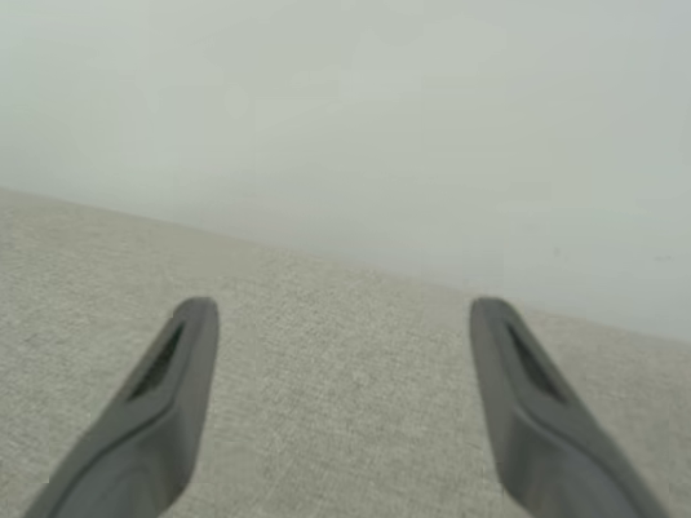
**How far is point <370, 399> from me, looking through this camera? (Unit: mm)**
About 220 mm from the camera.

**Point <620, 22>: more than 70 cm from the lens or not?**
no

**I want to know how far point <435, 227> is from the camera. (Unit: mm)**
502 mm from the camera.

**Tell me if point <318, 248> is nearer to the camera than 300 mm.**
no

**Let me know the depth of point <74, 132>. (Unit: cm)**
Approximately 59.8 cm.

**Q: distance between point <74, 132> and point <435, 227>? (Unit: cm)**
It's about 35.7 cm.

